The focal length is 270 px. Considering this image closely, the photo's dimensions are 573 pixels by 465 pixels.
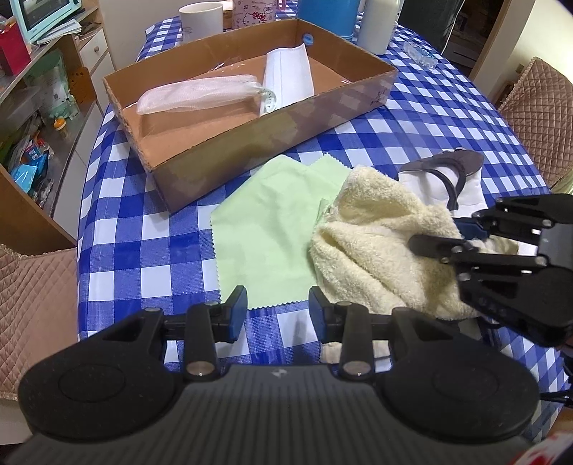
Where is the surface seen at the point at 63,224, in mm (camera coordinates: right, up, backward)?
(-645, 7, -611)

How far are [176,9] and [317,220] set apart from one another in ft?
3.932

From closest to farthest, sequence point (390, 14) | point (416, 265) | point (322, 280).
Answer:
1. point (416, 265)
2. point (322, 280)
3. point (390, 14)

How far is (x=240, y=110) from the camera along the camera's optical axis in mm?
309

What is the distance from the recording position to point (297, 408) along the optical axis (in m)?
0.047

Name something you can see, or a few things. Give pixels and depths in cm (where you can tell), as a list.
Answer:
- mug [201,18]: 34.4 cm
- cardboard box [250,142]: 23.1 cm
- white face mask [288,77]: 29.0 cm
- green cloth [265,229]: 23.2 cm
- mesh pouch [197,95]

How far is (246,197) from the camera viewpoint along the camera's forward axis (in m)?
0.237

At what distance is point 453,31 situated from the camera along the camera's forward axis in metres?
1.991

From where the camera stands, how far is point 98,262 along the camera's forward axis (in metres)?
0.206

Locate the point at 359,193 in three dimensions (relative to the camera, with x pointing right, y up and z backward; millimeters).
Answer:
(62, 25, -195)

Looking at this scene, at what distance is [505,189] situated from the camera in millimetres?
300

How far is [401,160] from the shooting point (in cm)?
29.4

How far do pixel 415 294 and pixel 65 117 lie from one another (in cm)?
115.5

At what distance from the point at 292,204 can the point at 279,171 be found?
0.116 ft

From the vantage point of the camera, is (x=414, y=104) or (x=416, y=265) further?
(x=414, y=104)

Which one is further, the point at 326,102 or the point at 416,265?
the point at 326,102

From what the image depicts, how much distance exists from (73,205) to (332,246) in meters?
0.853

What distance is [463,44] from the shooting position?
2149 millimetres
